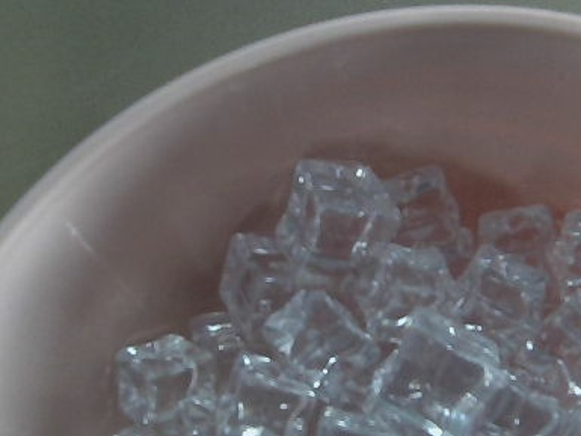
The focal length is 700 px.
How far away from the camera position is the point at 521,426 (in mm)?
156

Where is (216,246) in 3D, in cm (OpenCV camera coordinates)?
(-1.8, 0.7, 17.4)

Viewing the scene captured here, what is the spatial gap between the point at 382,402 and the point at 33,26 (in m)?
0.163

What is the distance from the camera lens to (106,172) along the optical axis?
128mm

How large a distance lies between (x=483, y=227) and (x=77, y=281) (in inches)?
3.81

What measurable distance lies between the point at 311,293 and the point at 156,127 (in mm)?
61

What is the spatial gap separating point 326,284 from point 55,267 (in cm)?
6.3

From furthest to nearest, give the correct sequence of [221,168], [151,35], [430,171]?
[151,35], [430,171], [221,168]

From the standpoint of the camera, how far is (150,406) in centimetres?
17.3

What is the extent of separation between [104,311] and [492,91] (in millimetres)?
97

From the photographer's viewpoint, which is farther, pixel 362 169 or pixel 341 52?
pixel 362 169

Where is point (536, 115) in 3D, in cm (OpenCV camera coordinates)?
(5.1, -2.1, 14.1)

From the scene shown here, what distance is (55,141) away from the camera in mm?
228

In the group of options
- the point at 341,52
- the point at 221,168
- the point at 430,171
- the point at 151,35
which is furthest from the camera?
the point at 151,35

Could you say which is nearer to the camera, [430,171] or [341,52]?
[341,52]

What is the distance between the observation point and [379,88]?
13.8 centimetres

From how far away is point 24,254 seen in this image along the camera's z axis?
128mm

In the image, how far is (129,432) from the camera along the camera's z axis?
0.174m

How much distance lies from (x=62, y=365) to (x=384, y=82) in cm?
9.3

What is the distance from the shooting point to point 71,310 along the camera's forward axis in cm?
15.0

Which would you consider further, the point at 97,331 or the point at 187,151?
the point at 97,331

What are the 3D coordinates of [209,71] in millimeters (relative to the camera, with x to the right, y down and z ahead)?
(-14, -25, 123)

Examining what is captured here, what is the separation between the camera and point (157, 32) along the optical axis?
0.230 m
